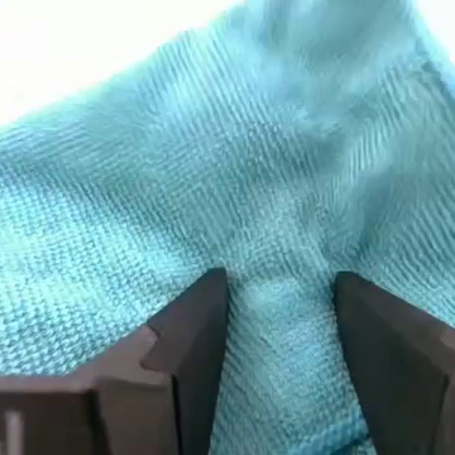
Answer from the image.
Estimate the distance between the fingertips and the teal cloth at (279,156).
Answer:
Approximately 4.1 centimetres.
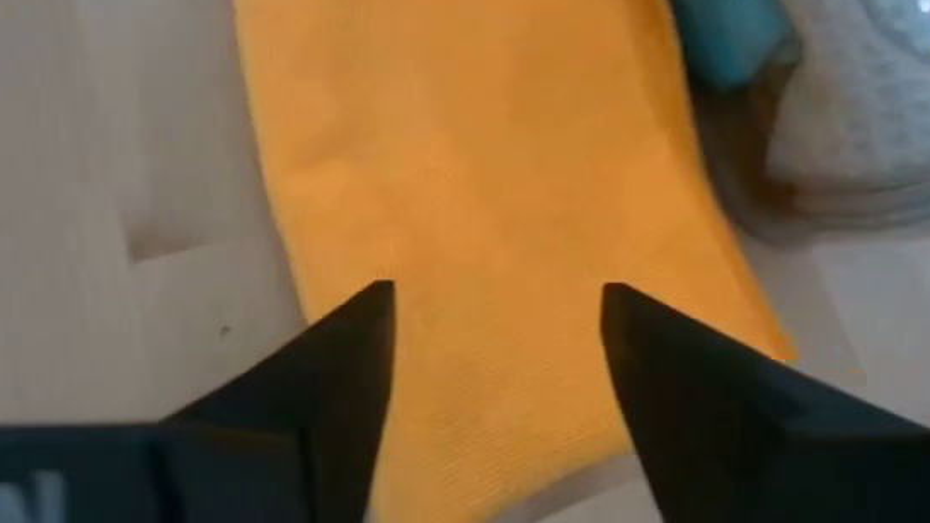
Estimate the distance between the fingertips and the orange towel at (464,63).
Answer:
Approximately 10.8 centimetres.
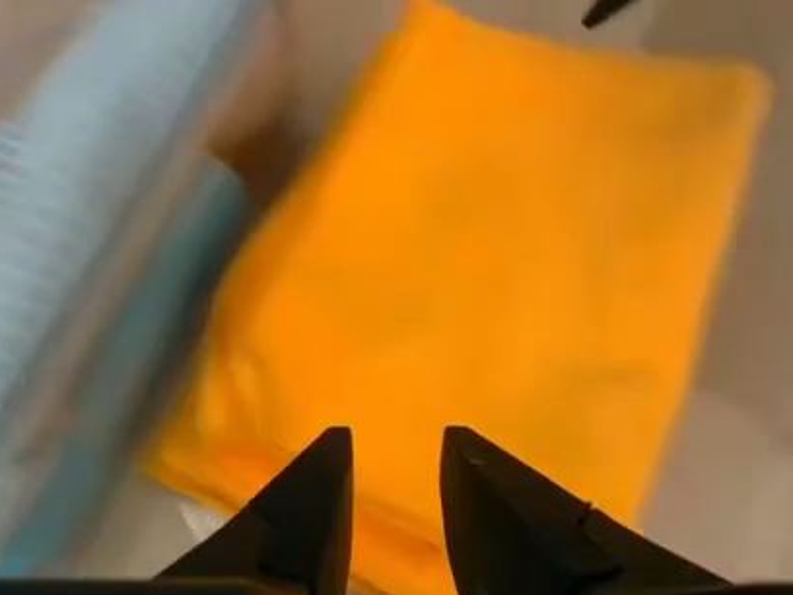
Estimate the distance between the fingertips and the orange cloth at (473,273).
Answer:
Approximately 12.2 centimetres.
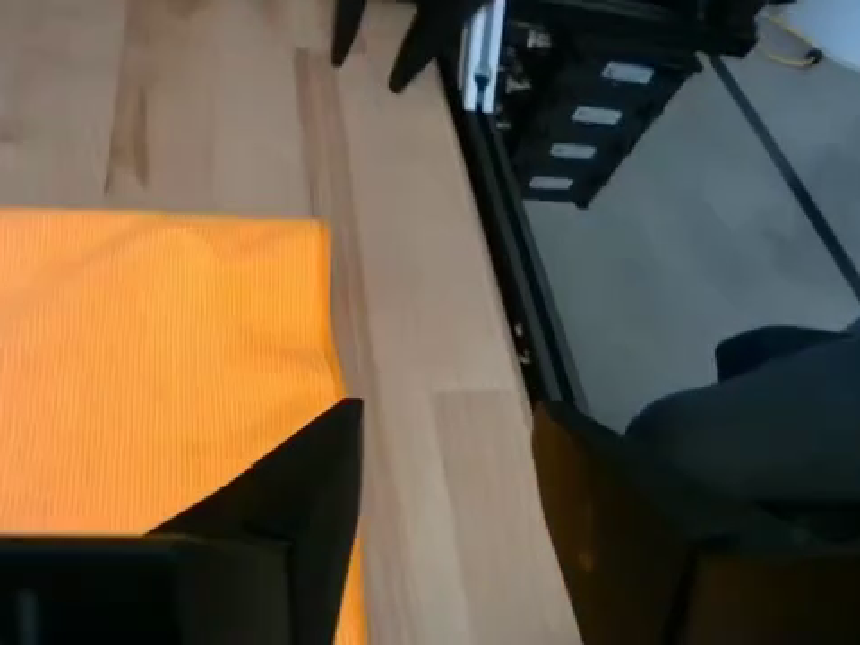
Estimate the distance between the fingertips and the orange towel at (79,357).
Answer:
Approximately 17.7 centimetres.
